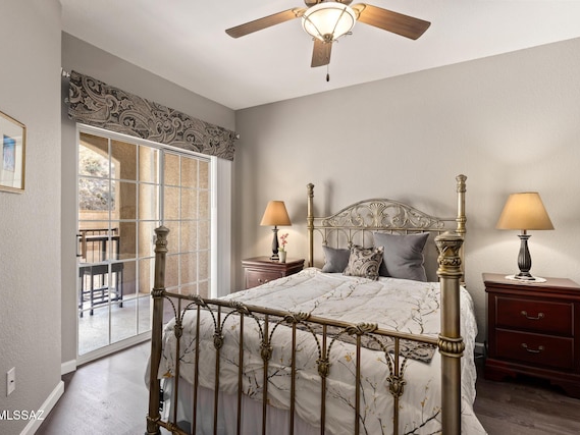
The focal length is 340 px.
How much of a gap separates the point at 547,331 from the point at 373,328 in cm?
201

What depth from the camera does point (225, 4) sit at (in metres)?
2.32

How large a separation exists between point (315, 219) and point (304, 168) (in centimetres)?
64

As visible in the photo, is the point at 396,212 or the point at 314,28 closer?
the point at 314,28

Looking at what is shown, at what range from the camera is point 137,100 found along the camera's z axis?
3.10 m

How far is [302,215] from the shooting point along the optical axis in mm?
4099

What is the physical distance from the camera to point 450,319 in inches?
42.9

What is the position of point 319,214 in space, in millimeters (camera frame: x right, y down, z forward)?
(342, -36, 3987)

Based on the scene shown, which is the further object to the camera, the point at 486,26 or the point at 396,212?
the point at 396,212

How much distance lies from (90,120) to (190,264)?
193 centimetres

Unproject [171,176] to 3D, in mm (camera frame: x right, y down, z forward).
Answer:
(-1327, -457, 3777)

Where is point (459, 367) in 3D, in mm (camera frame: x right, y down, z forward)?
(530, 471, 1083)

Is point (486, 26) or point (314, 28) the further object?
point (486, 26)

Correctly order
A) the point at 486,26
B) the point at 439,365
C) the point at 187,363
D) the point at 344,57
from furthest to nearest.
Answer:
1. the point at 344,57
2. the point at 486,26
3. the point at 187,363
4. the point at 439,365

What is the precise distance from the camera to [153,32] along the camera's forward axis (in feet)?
8.68

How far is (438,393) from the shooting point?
1214 mm

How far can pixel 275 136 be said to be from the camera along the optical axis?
431cm

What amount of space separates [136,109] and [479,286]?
3.55m

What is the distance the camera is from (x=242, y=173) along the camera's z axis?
456 centimetres

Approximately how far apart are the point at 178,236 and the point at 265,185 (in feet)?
4.12

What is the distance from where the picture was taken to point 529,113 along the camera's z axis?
3013 millimetres

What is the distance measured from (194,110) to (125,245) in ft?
5.64

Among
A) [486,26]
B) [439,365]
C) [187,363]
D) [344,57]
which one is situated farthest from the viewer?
[344,57]
